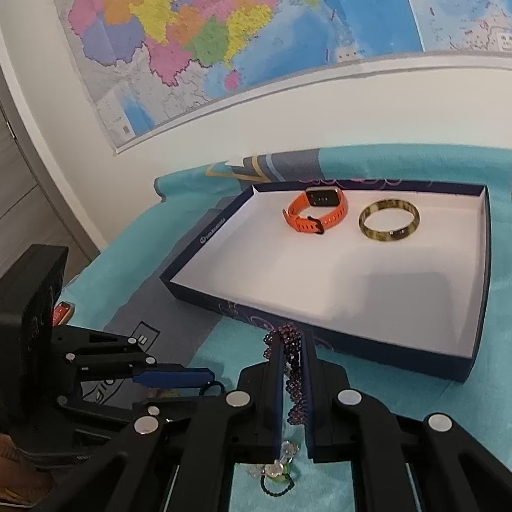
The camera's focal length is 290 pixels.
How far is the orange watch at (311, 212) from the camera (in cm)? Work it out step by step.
Real size ≈ 6.9 cm
Endpoints: (291, 226), (343, 192)
Apparent size = sqrt((343 - 291)^2 + (226 - 192)^2) = 62 px
Distance from the camera = focal length * real size / apparent size = 290 * 6.9 / 62 = 32.3 cm
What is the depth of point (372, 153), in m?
0.337
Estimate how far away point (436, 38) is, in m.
0.207
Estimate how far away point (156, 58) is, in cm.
39.1
